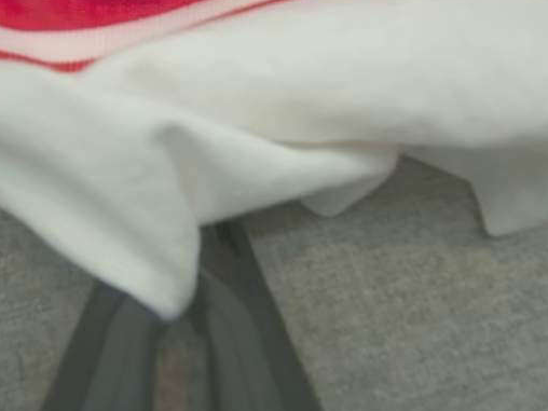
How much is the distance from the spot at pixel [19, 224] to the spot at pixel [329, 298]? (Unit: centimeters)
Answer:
Approximately 5.8 cm.
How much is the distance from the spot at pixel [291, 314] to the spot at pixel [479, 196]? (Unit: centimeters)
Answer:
Approximately 4.2 cm.
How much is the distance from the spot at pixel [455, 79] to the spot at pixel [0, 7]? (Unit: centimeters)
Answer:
Approximately 7.8 cm.
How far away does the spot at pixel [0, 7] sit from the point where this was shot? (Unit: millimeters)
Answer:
Looks like 87 mm.
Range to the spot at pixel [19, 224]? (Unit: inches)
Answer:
Depth: 3.6 in.
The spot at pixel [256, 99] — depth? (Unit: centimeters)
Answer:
It's 7.4 cm away.
